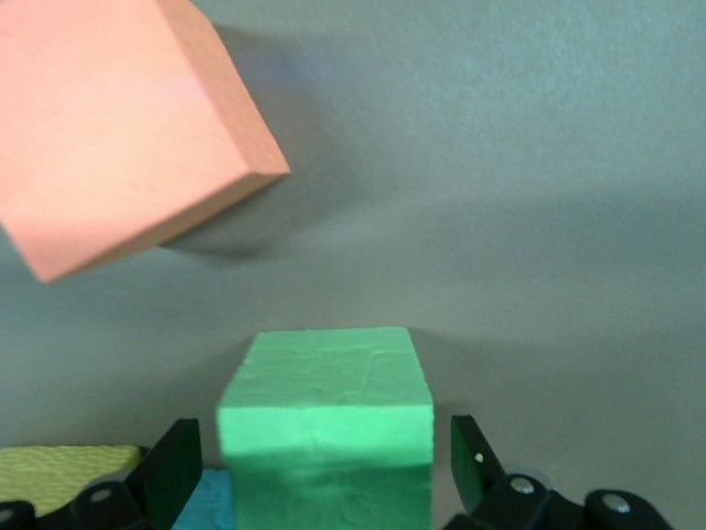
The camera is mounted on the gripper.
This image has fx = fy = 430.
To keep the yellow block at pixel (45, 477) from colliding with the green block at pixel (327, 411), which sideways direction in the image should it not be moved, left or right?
right
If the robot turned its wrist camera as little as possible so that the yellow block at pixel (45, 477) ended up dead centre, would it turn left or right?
left
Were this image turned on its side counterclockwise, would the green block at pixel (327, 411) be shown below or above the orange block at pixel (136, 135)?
above
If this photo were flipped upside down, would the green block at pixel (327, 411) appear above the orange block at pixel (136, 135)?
yes
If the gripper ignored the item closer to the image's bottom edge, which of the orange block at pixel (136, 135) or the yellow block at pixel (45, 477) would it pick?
the orange block
